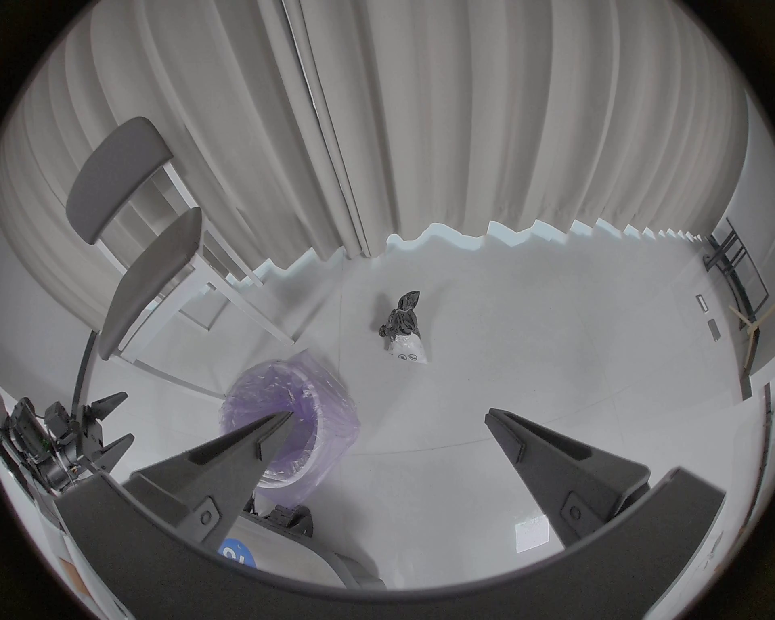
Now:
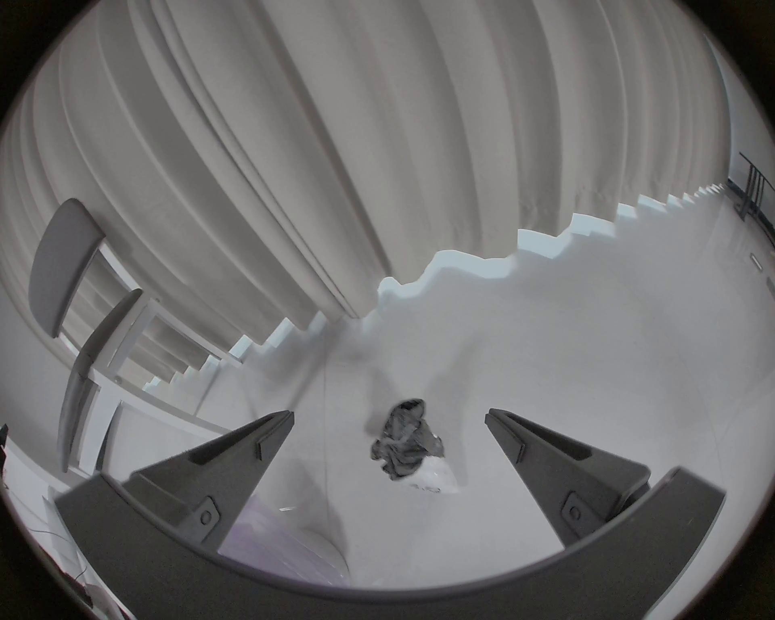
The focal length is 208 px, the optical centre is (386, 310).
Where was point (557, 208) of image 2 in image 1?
[520, 212]
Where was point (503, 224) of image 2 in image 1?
[480, 214]
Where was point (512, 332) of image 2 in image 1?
[470, 283]
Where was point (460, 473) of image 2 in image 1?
[428, 354]
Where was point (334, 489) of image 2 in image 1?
[345, 364]
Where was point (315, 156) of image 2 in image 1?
[372, 143]
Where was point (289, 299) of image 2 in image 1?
[321, 235]
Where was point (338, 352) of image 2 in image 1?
[352, 279]
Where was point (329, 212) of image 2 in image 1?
[372, 183]
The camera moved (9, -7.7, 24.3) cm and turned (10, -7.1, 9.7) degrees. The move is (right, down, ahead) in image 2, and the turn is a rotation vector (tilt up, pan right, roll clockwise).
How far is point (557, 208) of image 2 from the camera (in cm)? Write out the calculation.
In image 1: (520, 212)
Lens distortion: too large to triangulate
Depth ≈ 39.4 cm
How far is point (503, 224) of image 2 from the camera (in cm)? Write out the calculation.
In image 1: (480, 214)
Lens distortion: too large to triangulate
Depth ≈ 42.0 cm
